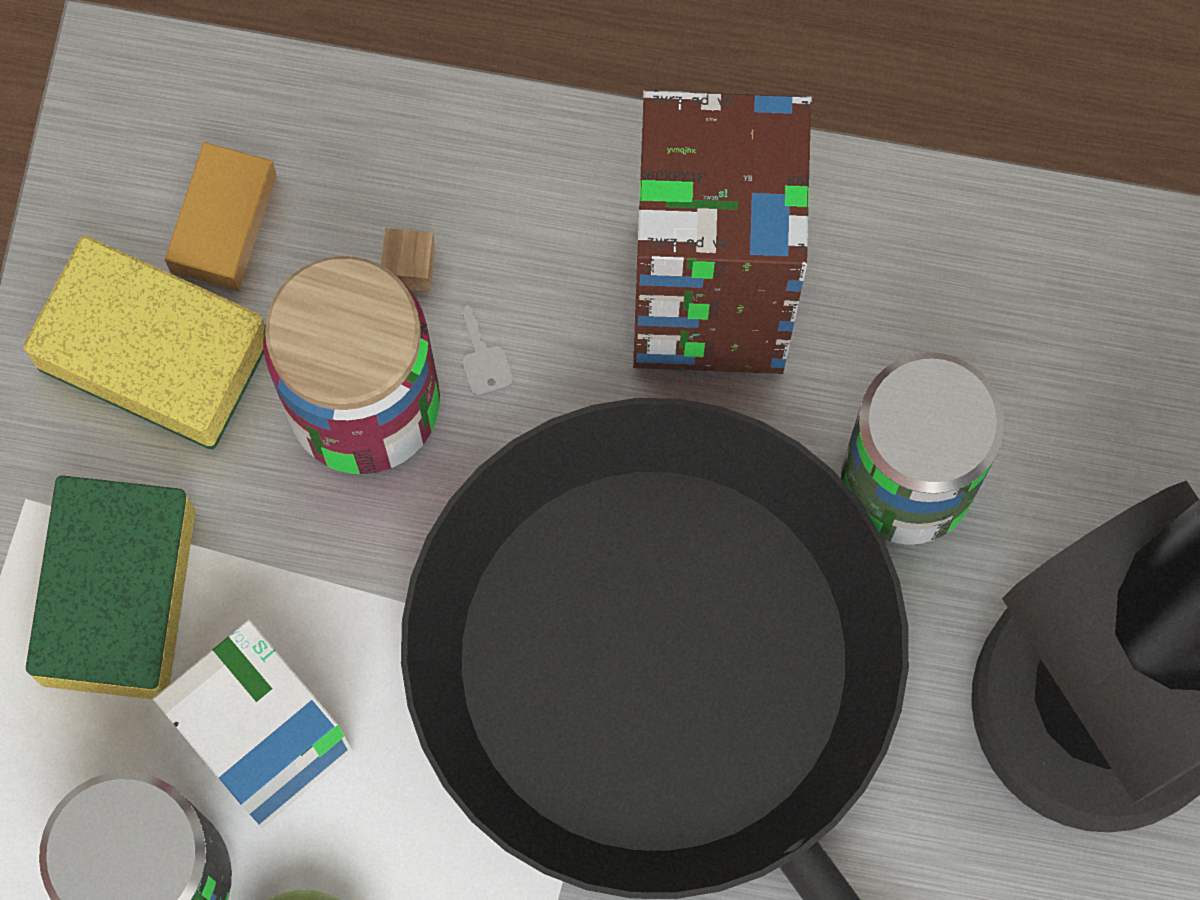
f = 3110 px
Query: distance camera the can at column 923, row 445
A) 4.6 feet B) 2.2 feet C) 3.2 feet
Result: A)
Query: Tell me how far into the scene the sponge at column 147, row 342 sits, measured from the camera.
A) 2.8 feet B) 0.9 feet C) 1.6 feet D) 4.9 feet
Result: D)
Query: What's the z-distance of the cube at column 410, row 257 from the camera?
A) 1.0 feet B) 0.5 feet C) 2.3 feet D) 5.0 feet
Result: D)
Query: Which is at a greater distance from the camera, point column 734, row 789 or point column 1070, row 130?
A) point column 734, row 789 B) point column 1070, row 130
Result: B)
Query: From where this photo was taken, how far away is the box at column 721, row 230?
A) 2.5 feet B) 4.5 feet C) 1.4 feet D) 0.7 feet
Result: B)
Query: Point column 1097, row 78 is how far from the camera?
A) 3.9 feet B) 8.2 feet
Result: B)
